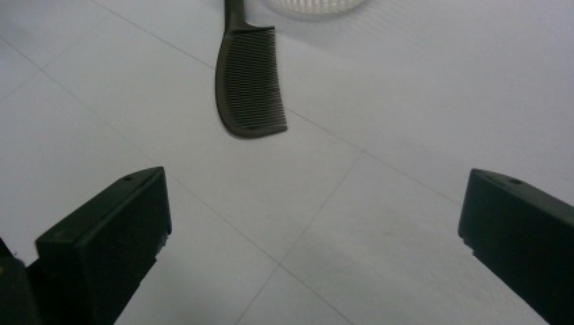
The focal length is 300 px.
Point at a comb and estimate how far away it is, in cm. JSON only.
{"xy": [248, 91], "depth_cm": 23.4}
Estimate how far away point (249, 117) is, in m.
0.223
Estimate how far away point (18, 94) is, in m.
0.276
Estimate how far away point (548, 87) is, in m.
0.203
